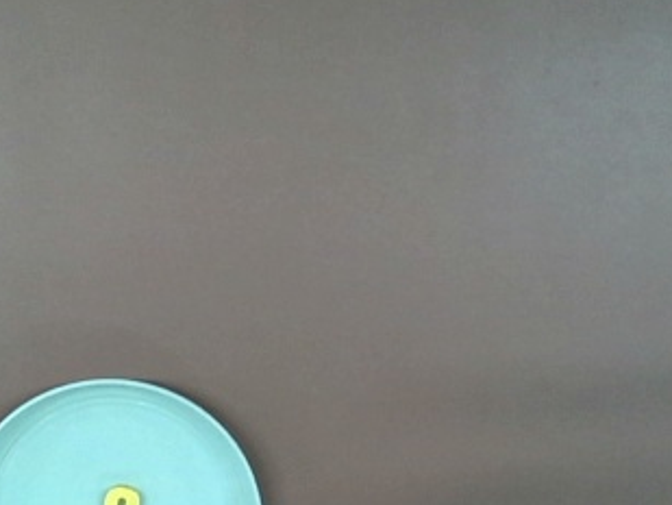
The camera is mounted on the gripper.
is the camera less than 10 inches away from the spot at pixel (14, 105)

no

At what distance from the camera does the green plate at (35, 475) appear (inches)?

20.8

What's the depth to the spot at pixel (70, 75) (inches)?

21.0

What's the camera depth reading for the spot at pixel (607, 205) (inches)?

23.1

Checking: how far is the spot at pixel (536, 379) from my camera right now (inches)?

23.0

